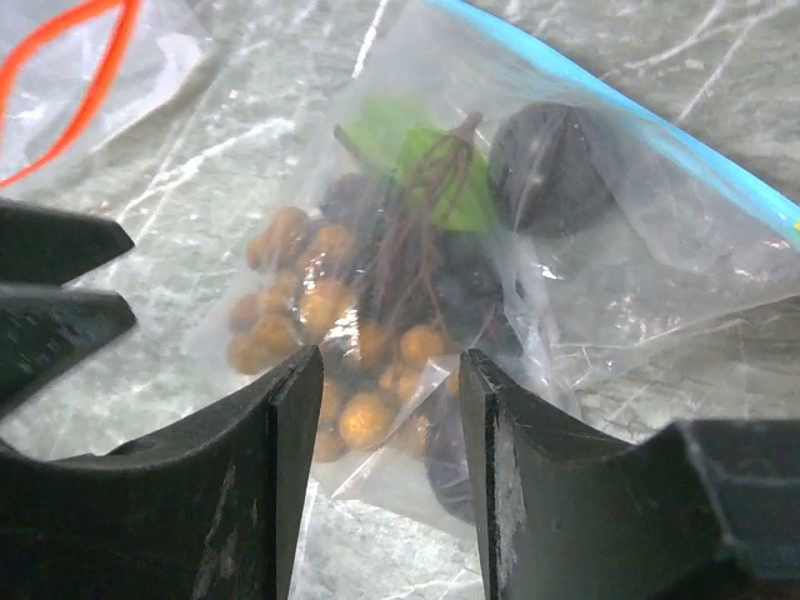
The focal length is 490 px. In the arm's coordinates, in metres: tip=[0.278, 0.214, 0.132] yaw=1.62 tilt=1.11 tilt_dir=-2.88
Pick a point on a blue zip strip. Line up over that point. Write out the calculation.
Blue zip strip: pixel (650, 119)
Where the gripper would land: (493, 368)
Error right in the image ≈ 0.086 m
Error up in the image ≈ 0.127 m
Image right, in the arm's axes = (cos(yaw), sin(yaw)) = (cos(1.62), sin(1.62)) = (-0.049, 0.999)
Image up, in the arm's axes = (-sin(yaw), cos(yaw)) = (-0.999, -0.049)
Move = error right × image right + error up × image up = 0.086 × (-0.049, 0.999) + 0.127 × (-0.999, -0.049) = (-0.131, 0.080) m
Target = tip + move = (0.278, 0.214) + (-0.131, 0.080) = (0.147, 0.294) m
Length of the move = √((-0.131)² + 0.080²) = 0.153 m
Lined up to begin with (within 0.02 m)? 0.153 ≥ 0.02, so no
